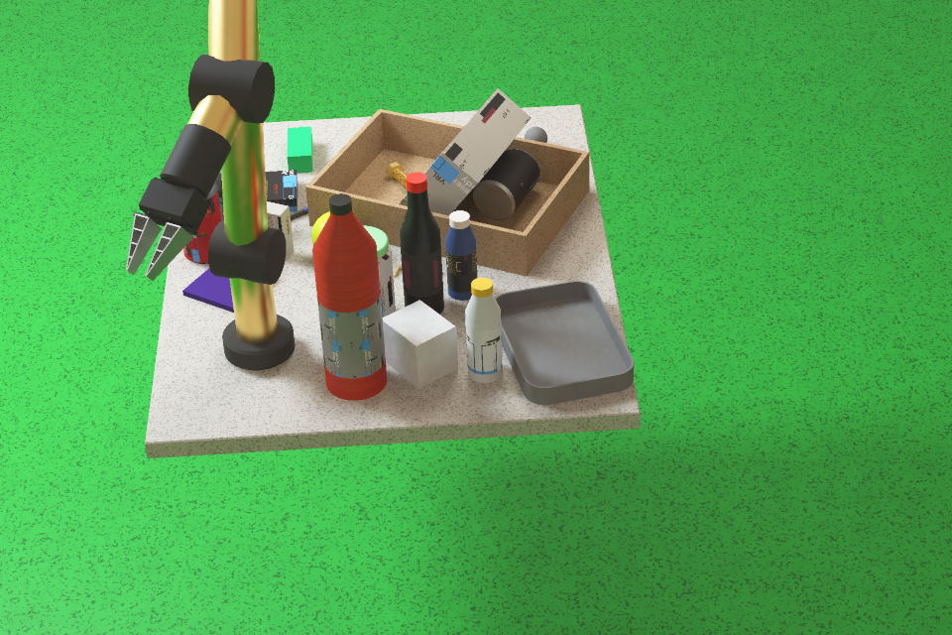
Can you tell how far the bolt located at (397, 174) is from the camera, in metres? approximately 3.19m
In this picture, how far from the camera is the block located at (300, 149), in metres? approximately 3.24m
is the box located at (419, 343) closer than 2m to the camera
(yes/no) no
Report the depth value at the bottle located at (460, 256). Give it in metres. approximately 2.88m
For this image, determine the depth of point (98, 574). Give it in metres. approximately 3.51m
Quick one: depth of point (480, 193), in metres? approximately 3.08m
